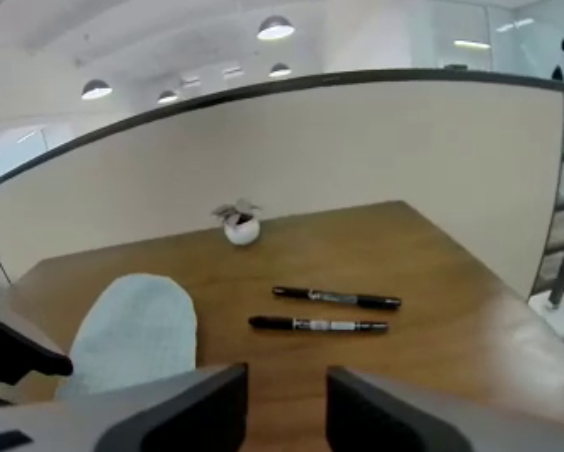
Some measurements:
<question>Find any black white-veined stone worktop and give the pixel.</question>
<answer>not in the image</answer>
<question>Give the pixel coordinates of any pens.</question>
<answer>337,298</answer>
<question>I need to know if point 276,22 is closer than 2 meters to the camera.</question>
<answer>no</answer>
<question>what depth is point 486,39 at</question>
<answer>2.466 meters</answer>
